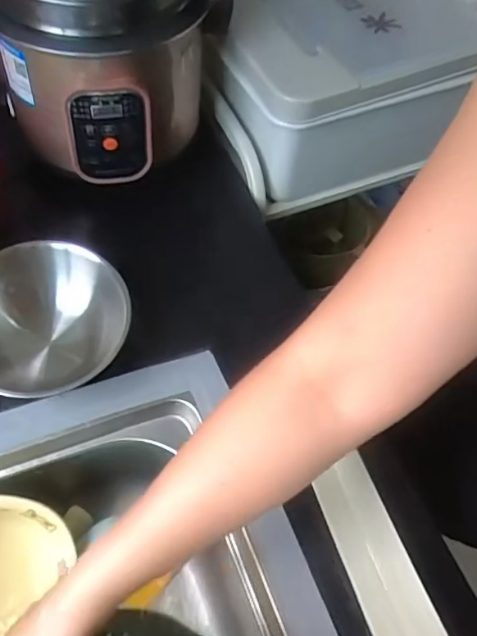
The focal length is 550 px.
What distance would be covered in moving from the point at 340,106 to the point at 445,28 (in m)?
0.156

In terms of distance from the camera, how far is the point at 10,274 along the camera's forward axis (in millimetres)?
505

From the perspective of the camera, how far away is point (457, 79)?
25.47 inches

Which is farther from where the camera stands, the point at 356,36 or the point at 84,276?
the point at 356,36

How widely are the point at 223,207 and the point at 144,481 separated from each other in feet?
1.117

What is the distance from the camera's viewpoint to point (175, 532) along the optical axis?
351mm

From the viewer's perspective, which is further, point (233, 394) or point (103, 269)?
point (103, 269)

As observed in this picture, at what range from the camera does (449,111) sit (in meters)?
0.708

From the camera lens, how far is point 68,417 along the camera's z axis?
517 mm

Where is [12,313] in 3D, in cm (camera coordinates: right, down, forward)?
(-21.3, -0.4, 50.1)

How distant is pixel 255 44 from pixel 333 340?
0.409 meters

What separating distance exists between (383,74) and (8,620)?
26.89 inches

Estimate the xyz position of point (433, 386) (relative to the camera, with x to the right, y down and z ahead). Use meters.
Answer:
(0.107, 0.038, 0.317)

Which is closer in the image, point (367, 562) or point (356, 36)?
point (367, 562)

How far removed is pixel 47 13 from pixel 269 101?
231 mm

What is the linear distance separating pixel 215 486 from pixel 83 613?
0.115 m

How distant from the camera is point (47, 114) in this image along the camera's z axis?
21.88 inches

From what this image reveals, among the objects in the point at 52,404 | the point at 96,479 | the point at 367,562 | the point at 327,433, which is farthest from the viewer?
the point at 96,479

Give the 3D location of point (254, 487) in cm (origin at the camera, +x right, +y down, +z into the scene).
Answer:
(0.9, 10.7, 35.1)

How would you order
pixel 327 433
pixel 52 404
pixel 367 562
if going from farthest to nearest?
1. pixel 52 404
2. pixel 367 562
3. pixel 327 433

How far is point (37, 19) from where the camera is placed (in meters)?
0.471

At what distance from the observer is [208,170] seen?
0.678m

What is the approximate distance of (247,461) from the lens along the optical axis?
34.9 centimetres
